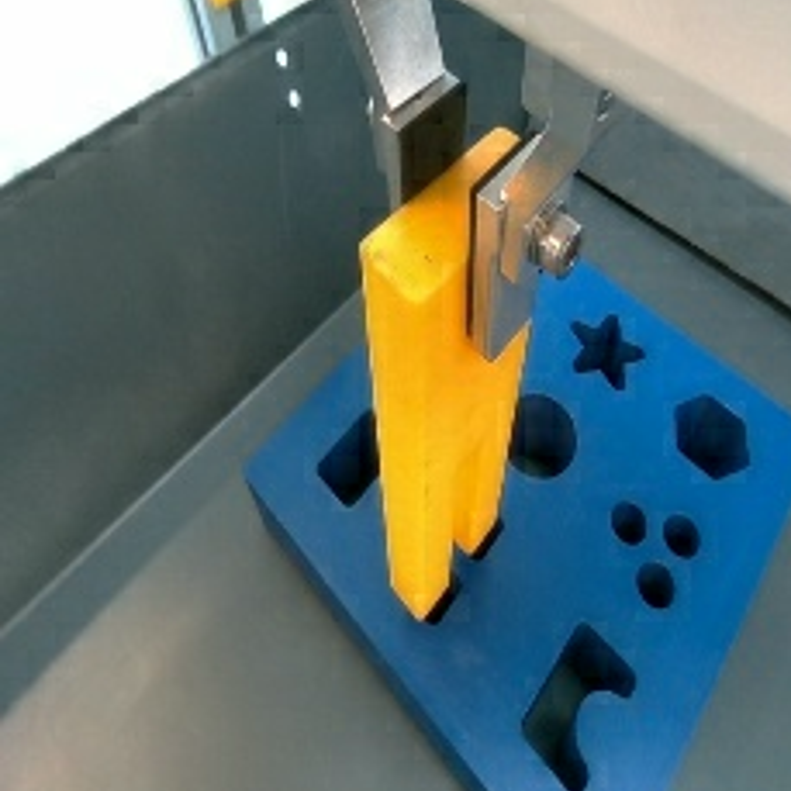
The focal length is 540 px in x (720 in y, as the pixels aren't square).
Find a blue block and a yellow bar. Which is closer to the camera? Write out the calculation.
Blue block: at (568, 644), depth ≈ 25.6 cm
Yellow bar: at (443, 412), depth ≈ 16.2 cm
Depths: 16.2 < 25.6
Answer: yellow bar
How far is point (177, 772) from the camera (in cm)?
26.9
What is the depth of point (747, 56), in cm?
6.1
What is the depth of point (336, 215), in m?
0.388
